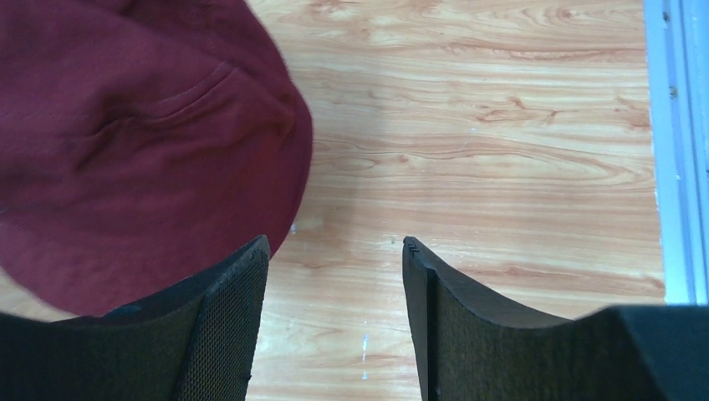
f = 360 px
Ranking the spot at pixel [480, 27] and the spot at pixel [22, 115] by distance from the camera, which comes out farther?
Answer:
spot at pixel [480, 27]
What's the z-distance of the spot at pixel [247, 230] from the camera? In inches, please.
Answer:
8.8
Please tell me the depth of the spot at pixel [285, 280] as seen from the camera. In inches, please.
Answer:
14.6
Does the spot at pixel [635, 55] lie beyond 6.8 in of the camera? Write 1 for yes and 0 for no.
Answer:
1
